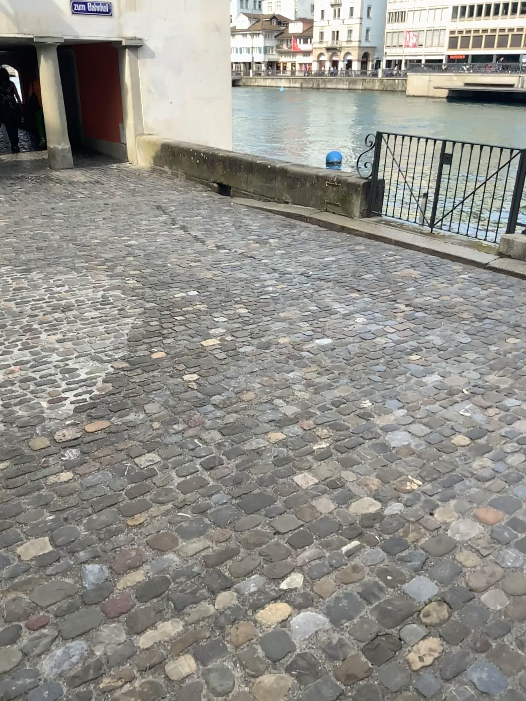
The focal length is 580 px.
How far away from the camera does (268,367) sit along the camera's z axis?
11.4ft

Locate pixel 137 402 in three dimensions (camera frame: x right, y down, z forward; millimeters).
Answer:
(-651, 311, 3027)

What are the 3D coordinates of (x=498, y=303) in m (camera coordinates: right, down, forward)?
(1.91, -0.31, 4.70)

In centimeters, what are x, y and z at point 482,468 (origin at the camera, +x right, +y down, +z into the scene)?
(97, 55, 255)

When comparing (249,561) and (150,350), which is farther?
(150,350)

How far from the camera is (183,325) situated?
4.04 metres

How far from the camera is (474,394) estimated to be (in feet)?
10.5

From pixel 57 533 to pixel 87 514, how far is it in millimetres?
133

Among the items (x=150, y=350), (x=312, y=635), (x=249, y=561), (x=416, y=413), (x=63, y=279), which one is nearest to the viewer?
(x=312, y=635)

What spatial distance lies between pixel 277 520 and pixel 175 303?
2.52 m

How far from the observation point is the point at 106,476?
8.05ft

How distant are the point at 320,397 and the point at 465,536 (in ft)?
3.83

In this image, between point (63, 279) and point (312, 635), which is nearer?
point (312, 635)

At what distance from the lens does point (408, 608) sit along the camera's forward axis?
6.02 ft

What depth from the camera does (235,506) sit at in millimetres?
2299

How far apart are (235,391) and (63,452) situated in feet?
3.16

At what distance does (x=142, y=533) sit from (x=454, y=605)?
1.10 metres

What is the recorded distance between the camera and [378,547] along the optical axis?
2096mm

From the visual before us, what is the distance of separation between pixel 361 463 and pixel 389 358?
3.87 feet

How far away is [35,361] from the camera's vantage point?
346 cm

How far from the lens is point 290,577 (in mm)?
1960

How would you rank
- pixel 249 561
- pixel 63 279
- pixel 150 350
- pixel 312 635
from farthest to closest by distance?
1. pixel 63 279
2. pixel 150 350
3. pixel 249 561
4. pixel 312 635
